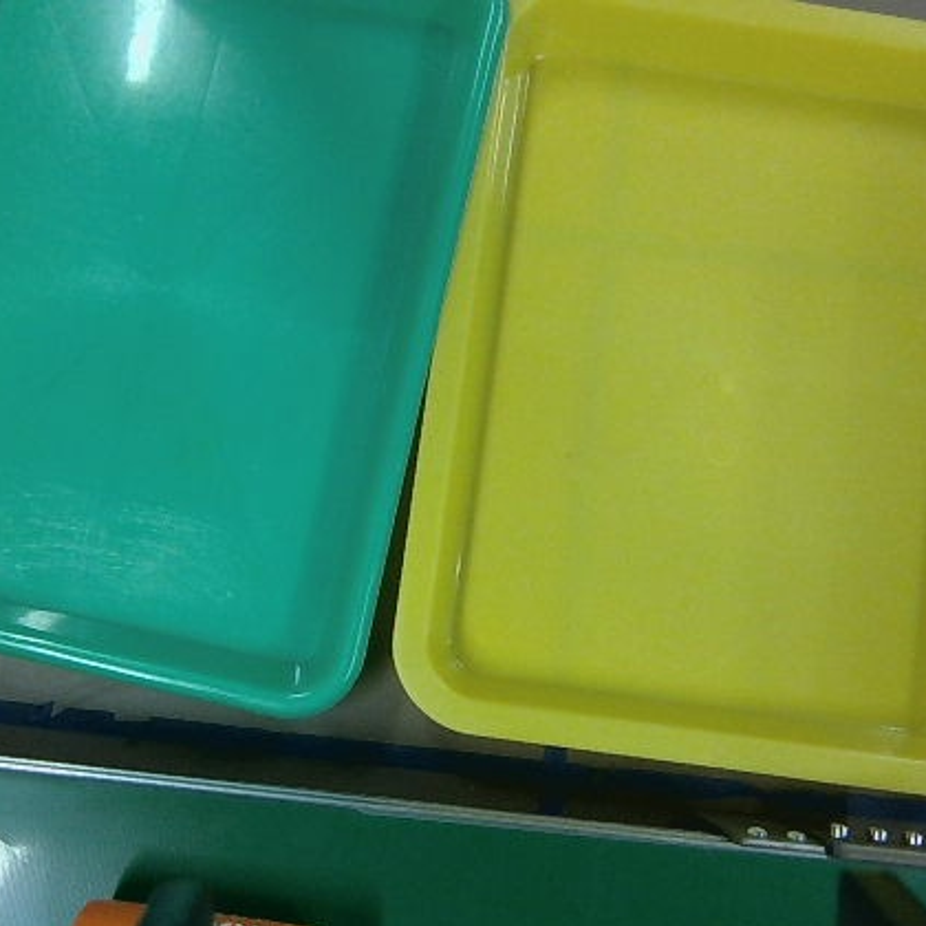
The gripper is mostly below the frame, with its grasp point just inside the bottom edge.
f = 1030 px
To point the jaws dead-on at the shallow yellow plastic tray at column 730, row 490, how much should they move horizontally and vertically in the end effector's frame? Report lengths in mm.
113 to the right and 42 up
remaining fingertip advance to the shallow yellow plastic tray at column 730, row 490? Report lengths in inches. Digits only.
12
